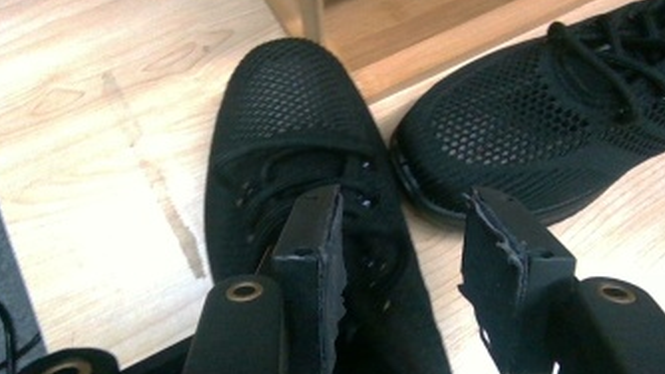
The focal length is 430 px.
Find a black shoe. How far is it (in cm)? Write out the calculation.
Position in the image: (648, 80)
Opposite edges: (571, 27), (631, 166)
Size in the image = sqrt((631 - 571)^2 + (166 - 27)^2) = 151 px
True size ≈ 7.2 cm
Depth = focal length * true size / size in the image = 430 * 7.2 / 151 = 20.5 cm
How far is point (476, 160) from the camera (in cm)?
19.8
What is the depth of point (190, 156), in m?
0.26
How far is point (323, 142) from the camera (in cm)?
18.2
